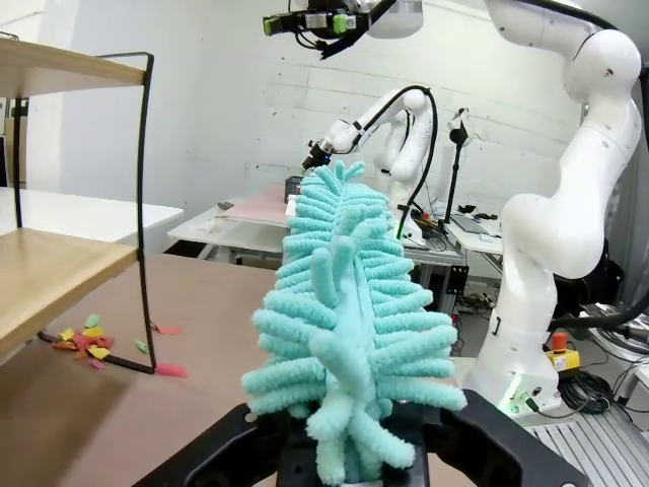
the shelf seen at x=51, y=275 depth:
26 centimetres
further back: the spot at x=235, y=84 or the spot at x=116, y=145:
the spot at x=235, y=84
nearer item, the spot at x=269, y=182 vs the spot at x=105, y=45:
the spot at x=105, y=45
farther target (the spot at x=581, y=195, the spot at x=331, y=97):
the spot at x=331, y=97
